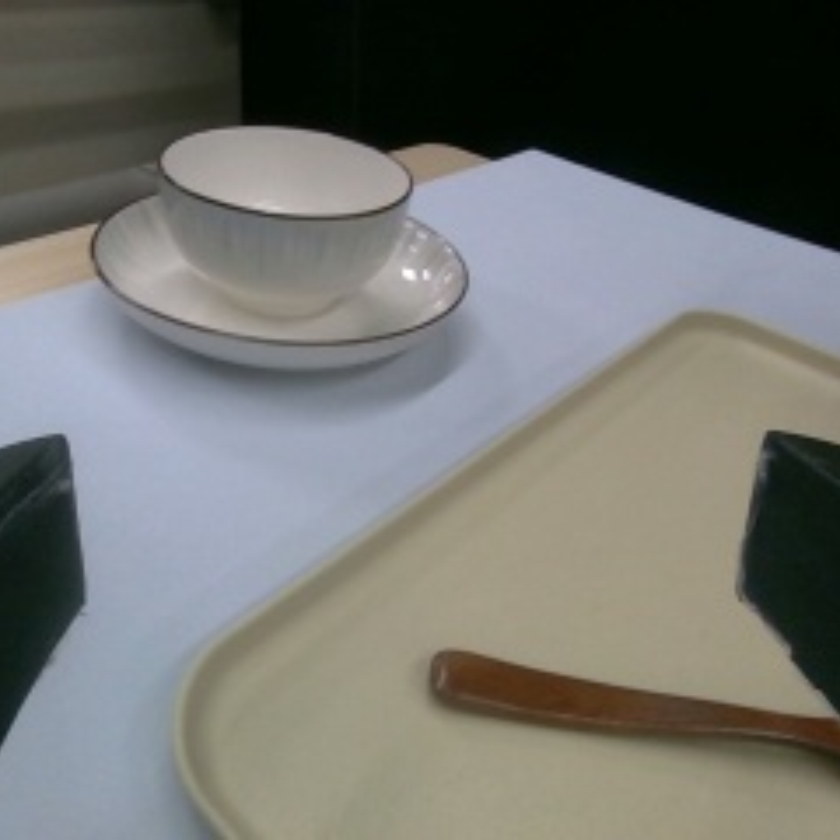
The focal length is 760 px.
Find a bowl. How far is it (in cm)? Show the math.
Pixel: (278, 218)
Opposite edges: (166, 207), (399, 236)
Size in the image = √((399 − 166)² + (236 − 207)²) = 235 px
Real size ≈ 10.1 cm
Depth = focal length × real size / size in the image = 760 × 10.1 / 235 = 32.7 cm
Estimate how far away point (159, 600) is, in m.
0.23
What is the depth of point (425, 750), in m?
0.20
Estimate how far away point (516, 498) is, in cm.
28.1
